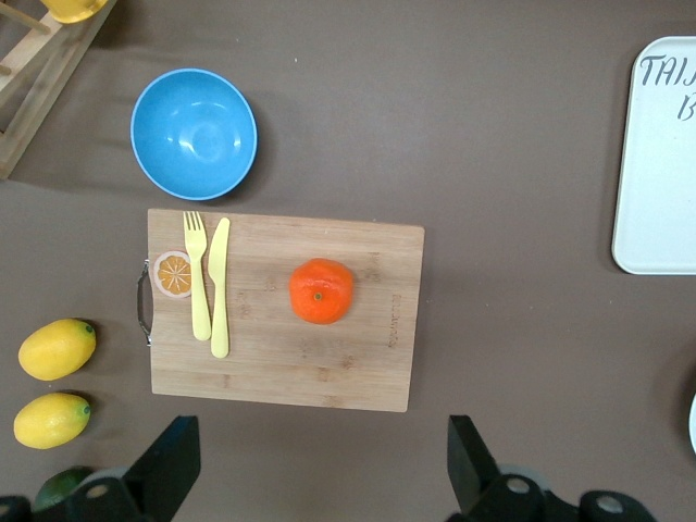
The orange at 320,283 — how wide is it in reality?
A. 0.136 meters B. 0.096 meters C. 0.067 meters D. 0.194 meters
C.
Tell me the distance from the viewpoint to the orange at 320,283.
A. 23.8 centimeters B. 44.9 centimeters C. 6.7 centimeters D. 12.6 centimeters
B.
